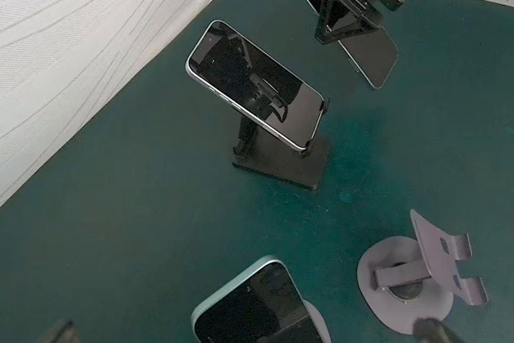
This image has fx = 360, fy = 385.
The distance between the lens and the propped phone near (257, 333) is 24.4 cm.
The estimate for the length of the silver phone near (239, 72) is 14.7 cm.
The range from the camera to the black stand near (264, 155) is 45.7 cm.
